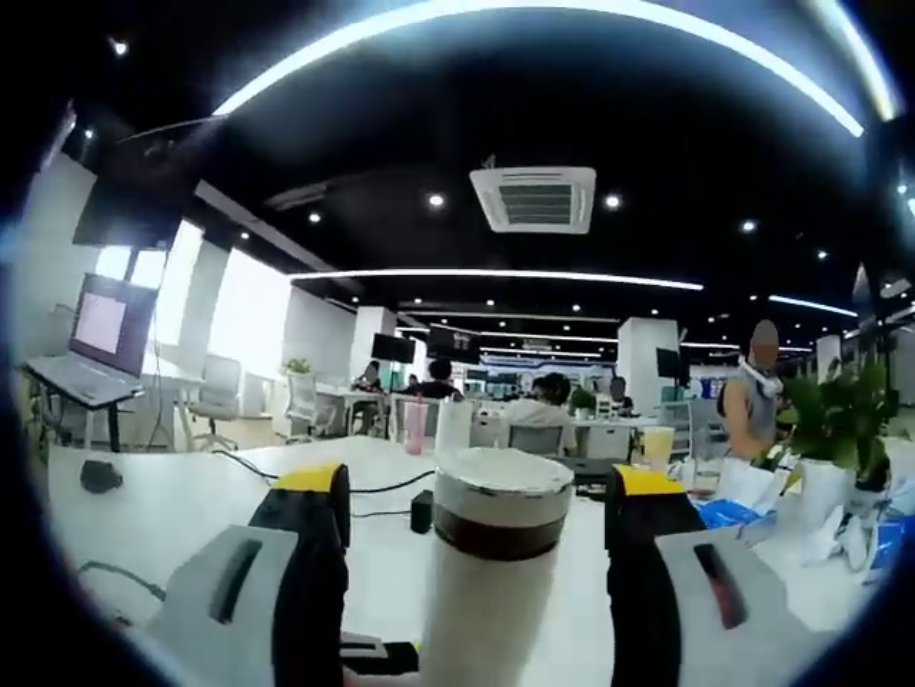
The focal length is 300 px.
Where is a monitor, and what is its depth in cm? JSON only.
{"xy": [395, 349], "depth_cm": 388.9}
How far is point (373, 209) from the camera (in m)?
3.205
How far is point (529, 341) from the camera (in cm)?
529.1
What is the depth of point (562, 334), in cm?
526.0
